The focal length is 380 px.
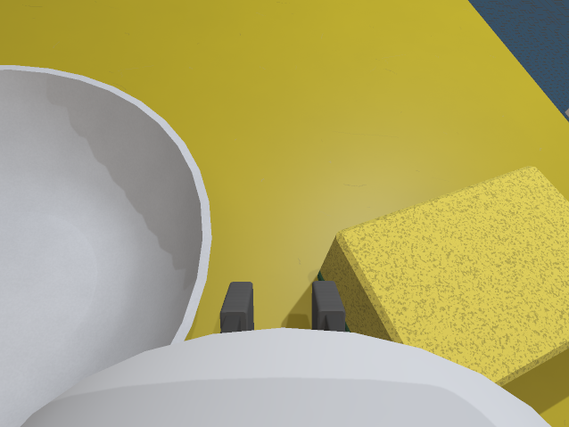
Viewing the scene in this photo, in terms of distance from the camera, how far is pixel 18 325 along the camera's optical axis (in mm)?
142

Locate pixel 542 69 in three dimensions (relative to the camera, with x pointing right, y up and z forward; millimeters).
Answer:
(1257, 703, 1831)

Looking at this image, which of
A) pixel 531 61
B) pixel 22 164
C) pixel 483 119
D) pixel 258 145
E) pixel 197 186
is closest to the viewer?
pixel 197 186

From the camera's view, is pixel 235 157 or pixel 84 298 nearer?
pixel 84 298

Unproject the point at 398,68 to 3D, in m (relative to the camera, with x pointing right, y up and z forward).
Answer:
(0.078, 0.100, 0.259)

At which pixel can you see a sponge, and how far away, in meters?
[464, 275], 0.132 meters

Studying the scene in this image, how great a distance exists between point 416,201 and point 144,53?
0.19 m

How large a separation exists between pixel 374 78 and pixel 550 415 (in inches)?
8.02

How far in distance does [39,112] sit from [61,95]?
0.53 inches

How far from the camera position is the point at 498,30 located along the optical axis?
1975 millimetres

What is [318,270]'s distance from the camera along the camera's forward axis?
17.2 cm

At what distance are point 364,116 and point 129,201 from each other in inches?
5.67

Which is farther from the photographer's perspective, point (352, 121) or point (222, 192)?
point (352, 121)

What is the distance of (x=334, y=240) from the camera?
0.14 meters

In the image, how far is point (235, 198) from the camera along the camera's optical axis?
0.19 metres

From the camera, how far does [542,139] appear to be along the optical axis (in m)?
0.24

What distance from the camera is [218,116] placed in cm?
21.6

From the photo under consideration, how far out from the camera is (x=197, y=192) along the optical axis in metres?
0.14
